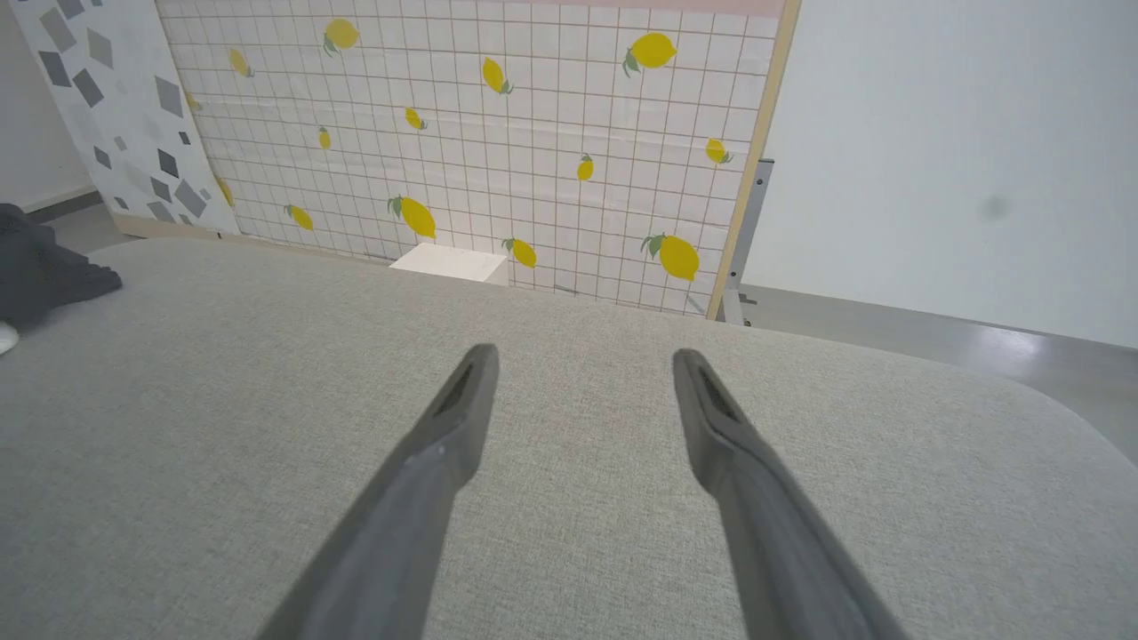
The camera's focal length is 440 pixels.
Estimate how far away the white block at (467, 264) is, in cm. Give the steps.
Physical span ≈ 24.4 cm
Endpoints: (405, 254), (507, 271)
Span in the image = √((507 - 405)² + (271 - 254)²) = 103 px
Depth = focal length × physical span / span in the image = 440 × 24.4 / 103 = 104.2 cm
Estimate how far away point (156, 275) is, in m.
0.448
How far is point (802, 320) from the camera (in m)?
1.080
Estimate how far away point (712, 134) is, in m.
0.761
